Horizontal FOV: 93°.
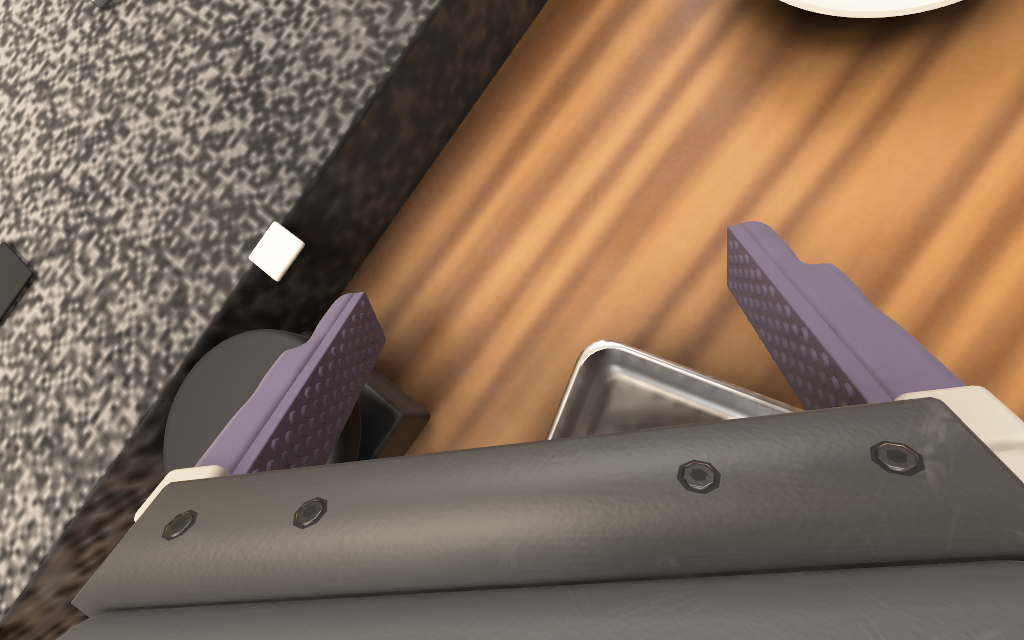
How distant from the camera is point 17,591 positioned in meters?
0.167

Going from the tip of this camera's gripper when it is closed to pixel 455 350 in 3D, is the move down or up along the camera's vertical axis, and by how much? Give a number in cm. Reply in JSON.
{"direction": "down", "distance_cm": 2.2}

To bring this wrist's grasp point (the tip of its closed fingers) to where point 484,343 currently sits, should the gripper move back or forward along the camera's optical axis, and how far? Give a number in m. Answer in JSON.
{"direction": "forward", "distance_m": 0.042}

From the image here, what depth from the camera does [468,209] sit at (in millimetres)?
208

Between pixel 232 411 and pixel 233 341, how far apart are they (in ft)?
0.074

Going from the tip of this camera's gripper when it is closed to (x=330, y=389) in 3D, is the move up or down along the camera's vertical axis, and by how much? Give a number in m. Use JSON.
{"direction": "down", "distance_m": 0.028}

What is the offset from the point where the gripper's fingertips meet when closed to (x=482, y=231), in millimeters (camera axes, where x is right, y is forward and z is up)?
(-21, 52, 27)

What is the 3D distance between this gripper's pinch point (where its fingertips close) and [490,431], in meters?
0.066

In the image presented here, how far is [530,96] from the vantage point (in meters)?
0.210

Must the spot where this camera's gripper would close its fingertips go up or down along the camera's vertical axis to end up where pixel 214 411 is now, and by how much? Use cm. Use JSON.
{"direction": "down", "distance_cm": 3.9}

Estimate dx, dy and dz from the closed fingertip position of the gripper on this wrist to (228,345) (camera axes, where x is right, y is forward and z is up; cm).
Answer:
(-10.1, 0.6, -1.8)

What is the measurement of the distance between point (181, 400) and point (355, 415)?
0.060m

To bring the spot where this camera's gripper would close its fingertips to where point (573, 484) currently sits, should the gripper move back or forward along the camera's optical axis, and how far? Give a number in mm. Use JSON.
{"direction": "back", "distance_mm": 93}

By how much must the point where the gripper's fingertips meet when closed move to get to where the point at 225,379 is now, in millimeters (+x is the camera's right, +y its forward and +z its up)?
(-101, 4, -29)

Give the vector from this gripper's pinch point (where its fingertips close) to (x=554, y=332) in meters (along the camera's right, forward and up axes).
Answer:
(0.008, 0.036, -0.015)

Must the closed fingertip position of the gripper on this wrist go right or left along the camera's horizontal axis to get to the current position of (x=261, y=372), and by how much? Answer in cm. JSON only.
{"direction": "left", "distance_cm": 8.8}

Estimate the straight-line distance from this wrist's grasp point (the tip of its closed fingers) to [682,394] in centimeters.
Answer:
6.4

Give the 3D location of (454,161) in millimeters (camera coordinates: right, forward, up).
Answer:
(-25, 214, 70)

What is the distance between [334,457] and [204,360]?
2.32 inches

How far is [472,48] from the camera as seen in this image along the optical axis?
0.194 meters
